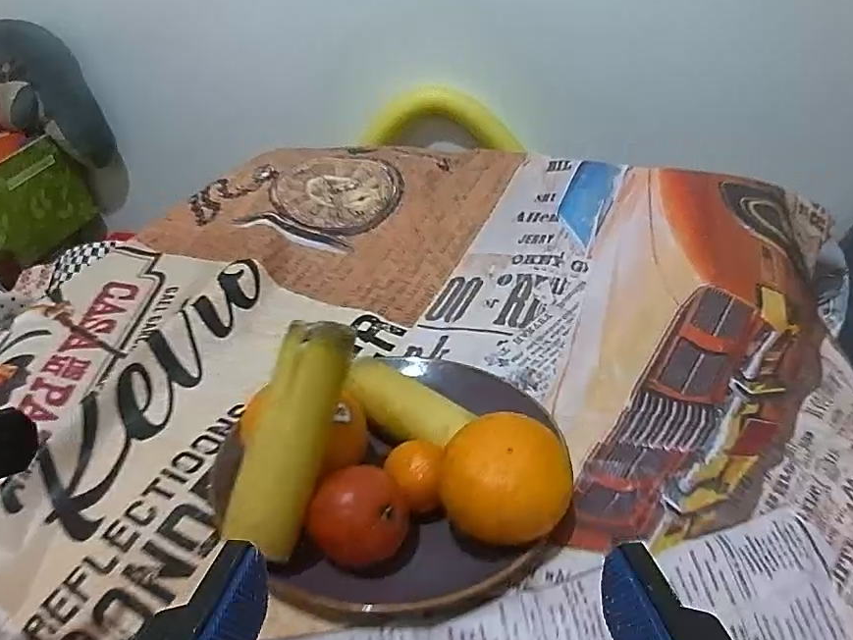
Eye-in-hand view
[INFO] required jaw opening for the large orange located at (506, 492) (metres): 0.060
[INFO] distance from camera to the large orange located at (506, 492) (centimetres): 26.5
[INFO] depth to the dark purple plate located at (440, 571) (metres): 0.281
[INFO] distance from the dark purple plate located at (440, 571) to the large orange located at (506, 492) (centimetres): 5.2
